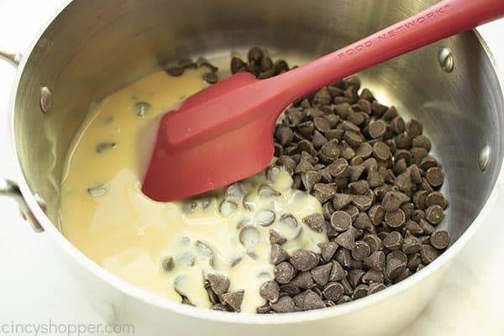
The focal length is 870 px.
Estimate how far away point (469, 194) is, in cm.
41.3
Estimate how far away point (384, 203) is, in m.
0.41
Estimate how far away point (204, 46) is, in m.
0.48
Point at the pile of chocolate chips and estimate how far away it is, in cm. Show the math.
Position in the image: (351, 196)
Opposite edges: (343, 80), (351, 299)
Size in the image = √((351 − 343)² + (299 − 80)²) = 219 px
Physical size ≈ 10.7 cm
Depth = focal length × physical size ÷ size in the image = 870 × 10.7 ÷ 219 = 42.5 cm
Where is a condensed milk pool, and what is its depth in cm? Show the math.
Position in the image: (179, 224)
Opposite edges: (70, 146), (272, 265)
Size in the image = √((272 − 70)² + (265 − 146)²) = 234 px
Physical size ≈ 11.2 cm
Depth = focal length × physical size ÷ size in the image = 870 × 11.2 ÷ 234 = 41.6 cm
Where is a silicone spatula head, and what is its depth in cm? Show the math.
Position in the image: (212, 139)
Opposite edges: (145, 193), (265, 94)
Size in the image = √((265 − 145)² + (193 − 94)²) = 156 px
Physical size ≈ 7.5 cm
Depth = focal length × physical size ÷ size in the image = 870 × 7.5 ÷ 156 = 41.8 cm
